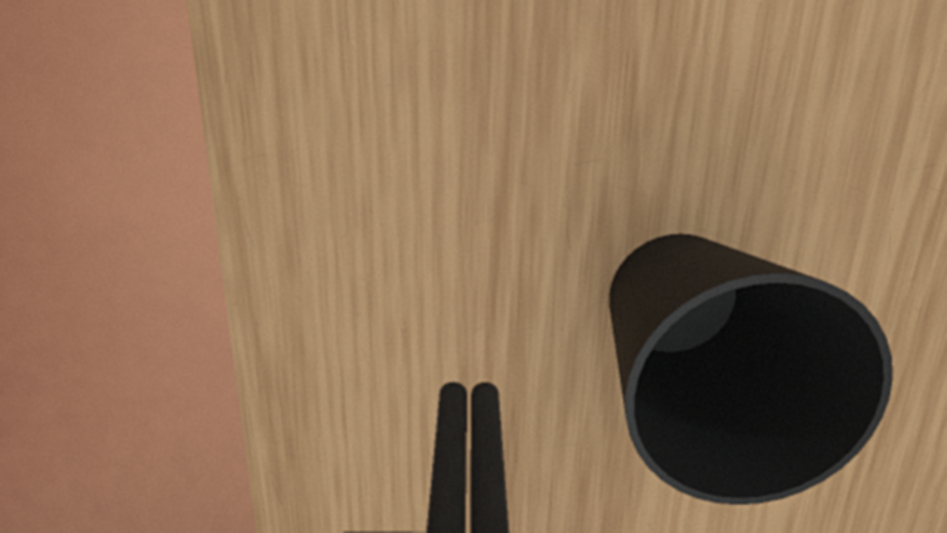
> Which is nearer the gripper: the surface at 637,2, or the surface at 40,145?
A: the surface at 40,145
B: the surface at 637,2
B
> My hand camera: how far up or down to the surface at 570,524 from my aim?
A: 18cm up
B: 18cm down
B
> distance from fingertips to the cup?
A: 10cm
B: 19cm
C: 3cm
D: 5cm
B
